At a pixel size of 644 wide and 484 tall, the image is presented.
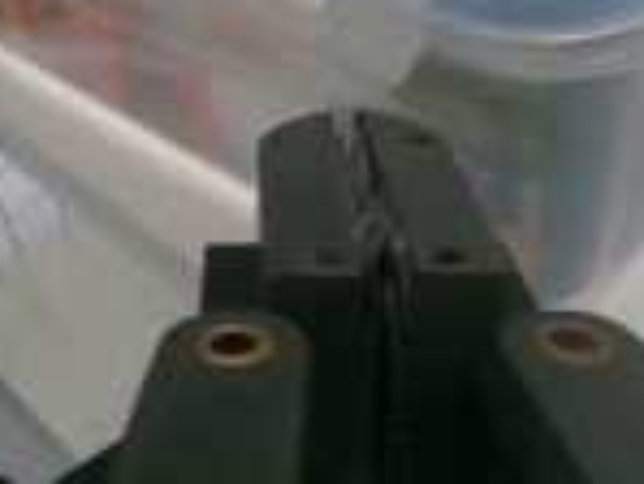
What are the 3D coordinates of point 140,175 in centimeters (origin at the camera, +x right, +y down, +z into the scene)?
(-3.8, -1.4, 19.2)

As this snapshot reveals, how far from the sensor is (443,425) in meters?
0.080

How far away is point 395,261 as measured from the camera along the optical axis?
0.082 meters

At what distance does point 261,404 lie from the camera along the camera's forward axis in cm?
6.5

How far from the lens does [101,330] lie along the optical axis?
0.402 m

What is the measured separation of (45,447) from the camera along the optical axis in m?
0.383

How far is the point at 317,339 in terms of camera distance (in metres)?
0.080

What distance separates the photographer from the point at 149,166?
19.5 centimetres

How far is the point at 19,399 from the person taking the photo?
0.383 m

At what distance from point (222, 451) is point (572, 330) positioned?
30mm

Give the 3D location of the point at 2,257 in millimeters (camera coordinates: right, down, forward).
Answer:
(-156, 7, 453)

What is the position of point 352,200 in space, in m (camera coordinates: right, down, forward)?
(0.003, -0.004, 0.091)

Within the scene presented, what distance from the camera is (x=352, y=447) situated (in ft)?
0.264
